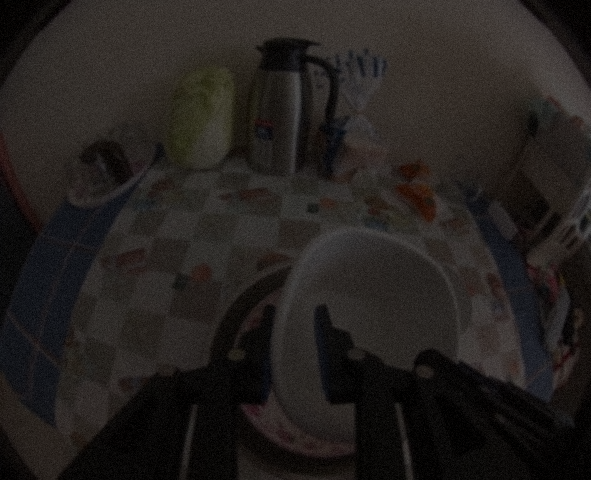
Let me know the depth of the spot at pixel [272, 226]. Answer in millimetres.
355 millimetres.

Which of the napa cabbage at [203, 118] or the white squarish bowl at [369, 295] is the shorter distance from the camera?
The white squarish bowl.

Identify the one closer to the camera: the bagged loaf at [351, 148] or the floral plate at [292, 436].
The floral plate.

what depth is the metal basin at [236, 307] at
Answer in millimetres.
211 millimetres.

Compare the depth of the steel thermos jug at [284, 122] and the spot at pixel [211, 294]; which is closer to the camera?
The spot at pixel [211, 294].

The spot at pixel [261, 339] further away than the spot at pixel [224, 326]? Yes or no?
No.

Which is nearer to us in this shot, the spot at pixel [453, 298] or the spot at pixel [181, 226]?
The spot at pixel [453, 298].

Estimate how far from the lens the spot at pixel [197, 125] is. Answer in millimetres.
324 millimetres.

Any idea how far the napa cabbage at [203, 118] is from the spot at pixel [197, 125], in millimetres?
16 millimetres.

